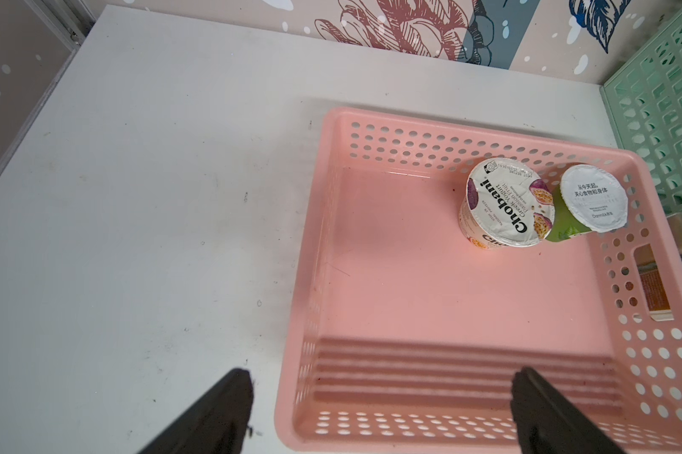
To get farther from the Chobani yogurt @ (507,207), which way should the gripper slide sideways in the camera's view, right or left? left
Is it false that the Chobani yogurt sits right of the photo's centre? no
